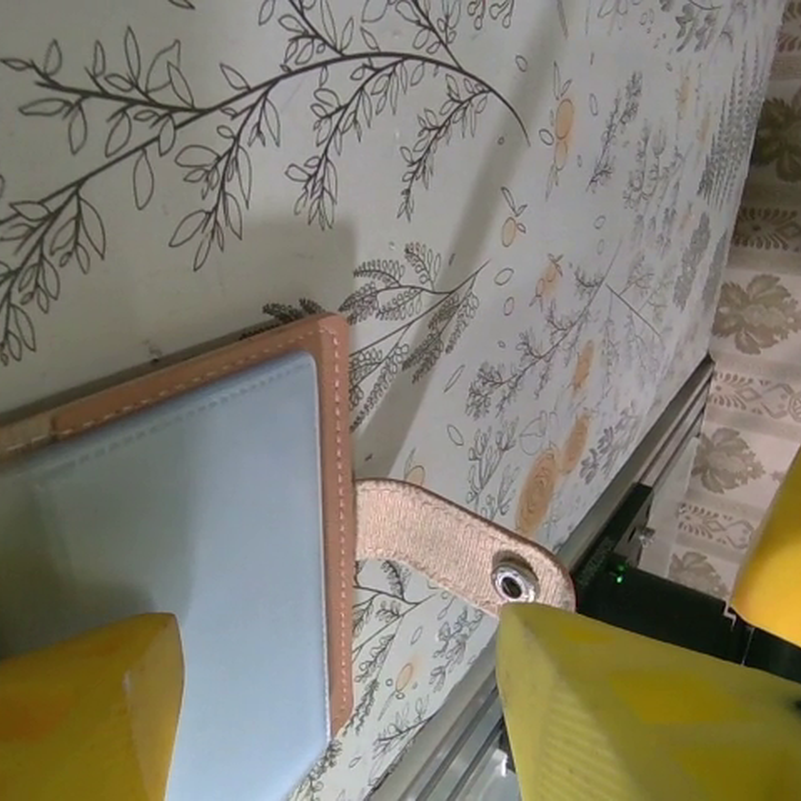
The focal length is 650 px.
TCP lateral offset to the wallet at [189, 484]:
2.2 cm to the left
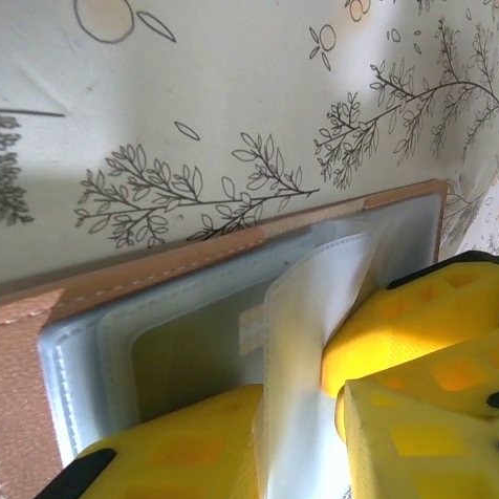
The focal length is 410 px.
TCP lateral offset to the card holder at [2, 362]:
4.6 cm to the left
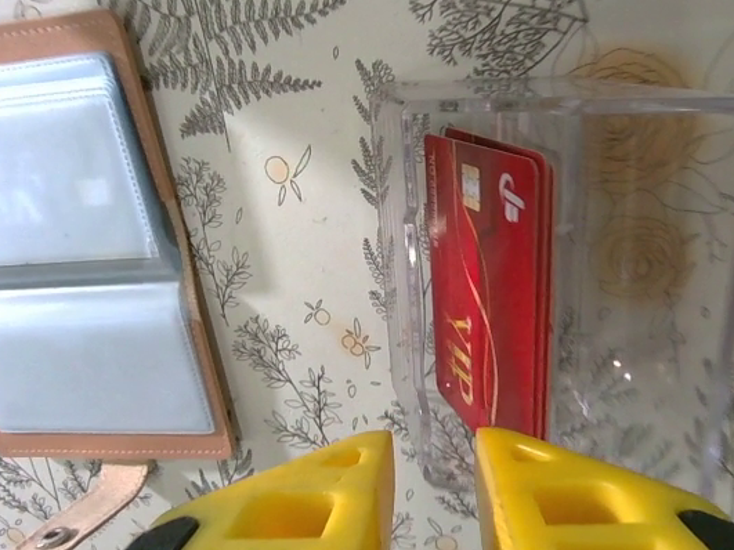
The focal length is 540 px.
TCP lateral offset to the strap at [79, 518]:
12.9 cm to the left
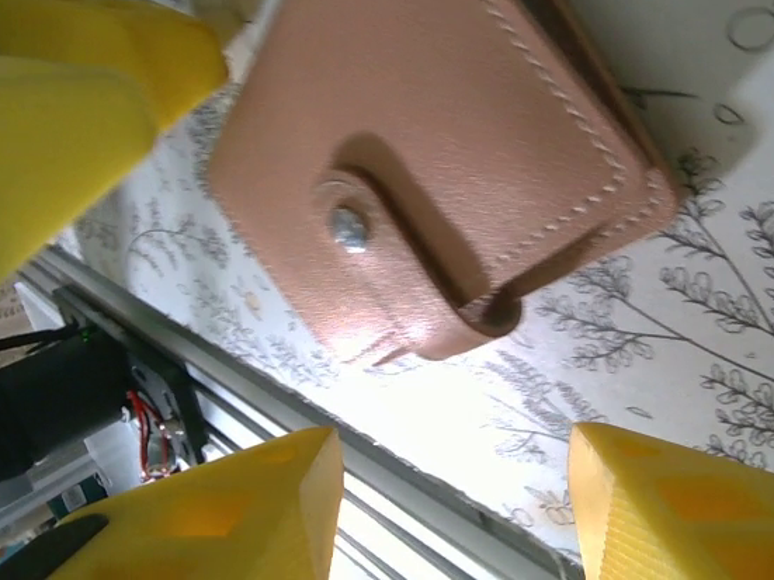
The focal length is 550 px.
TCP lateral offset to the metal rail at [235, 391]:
10.4 cm to the left
